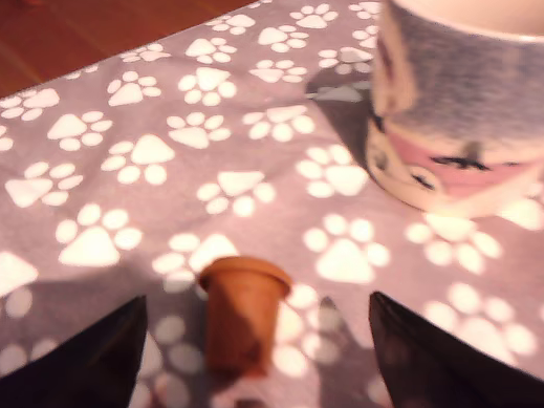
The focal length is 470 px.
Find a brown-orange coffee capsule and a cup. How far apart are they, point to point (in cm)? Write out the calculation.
Brown-orange coffee capsule: pixel (243, 310), depth ≈ 14.0 cm
Cup: pixel (480, 74), depth ≈ 14.7 cm
Difference in the image plane ≈ 10.2 cm
Depth difference = 14.7 - 14.0 = 0.7 cm
Distance = √(difference in the image plane² + depth difference²) = √(10.2² + 0.7²) = 10.2 cm
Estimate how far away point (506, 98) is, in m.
0.15
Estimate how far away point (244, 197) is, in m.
0.20
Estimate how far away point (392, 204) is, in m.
0.20
